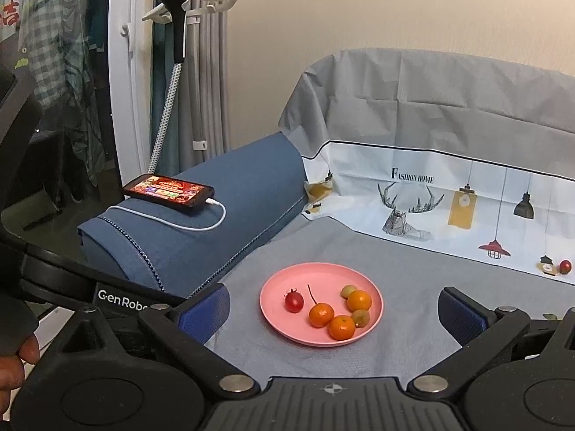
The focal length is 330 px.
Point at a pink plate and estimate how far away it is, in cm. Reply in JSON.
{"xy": [326, 278], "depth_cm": 59.2}
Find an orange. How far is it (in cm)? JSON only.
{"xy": [341, 328], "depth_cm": 45.9}
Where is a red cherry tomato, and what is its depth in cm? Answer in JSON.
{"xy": [294, 300], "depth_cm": 51.1}
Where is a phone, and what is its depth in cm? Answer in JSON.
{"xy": [165, 191], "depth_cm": 50.2}
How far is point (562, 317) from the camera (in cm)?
49.2
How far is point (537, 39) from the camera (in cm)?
73.7
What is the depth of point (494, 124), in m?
0.753
